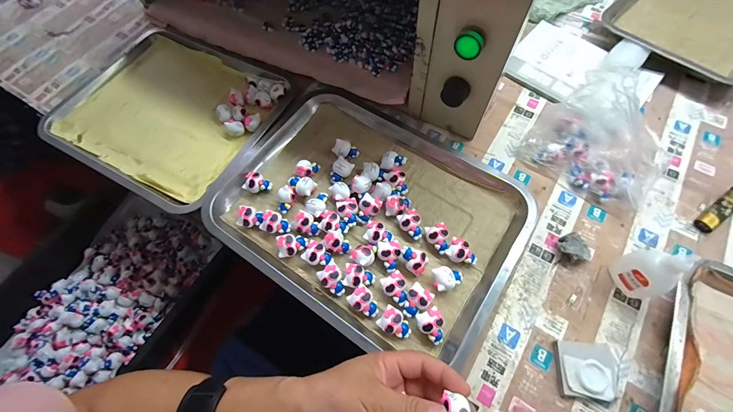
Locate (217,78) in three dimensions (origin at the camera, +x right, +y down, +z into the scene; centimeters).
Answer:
(-23.8, -20.3, 50.1)

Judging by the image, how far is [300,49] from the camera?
51.4cm

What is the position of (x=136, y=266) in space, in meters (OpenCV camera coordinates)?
(-0.431, 0.113, 0.590)

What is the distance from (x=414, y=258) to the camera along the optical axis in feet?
1.141

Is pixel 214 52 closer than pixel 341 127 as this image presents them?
No

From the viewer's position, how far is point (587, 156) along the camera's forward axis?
39.9cm

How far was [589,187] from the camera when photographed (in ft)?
1.286

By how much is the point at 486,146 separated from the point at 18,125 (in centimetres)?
99.9

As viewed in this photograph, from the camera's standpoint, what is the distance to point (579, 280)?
1.164ft

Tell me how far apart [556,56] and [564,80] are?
51 millimetres

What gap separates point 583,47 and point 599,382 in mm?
475

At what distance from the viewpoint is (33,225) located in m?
0.928

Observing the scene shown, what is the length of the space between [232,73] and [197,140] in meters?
0.132

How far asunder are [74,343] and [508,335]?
703mm

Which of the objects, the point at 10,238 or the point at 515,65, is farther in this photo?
the point at 10,238

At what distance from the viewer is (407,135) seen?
18.23 inches

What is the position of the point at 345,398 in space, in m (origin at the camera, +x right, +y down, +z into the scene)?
(-0.016, 0.144, 0.234)

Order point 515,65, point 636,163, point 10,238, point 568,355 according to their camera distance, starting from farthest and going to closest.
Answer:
point 10,238, point 515,65, point 636,163, point 568,355

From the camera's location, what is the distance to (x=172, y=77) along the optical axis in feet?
1.722

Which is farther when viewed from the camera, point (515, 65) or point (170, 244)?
point (170, 244)

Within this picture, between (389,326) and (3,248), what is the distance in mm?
1231

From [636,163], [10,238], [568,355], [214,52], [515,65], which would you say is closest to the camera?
[568,355]

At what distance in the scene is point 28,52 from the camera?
611mm
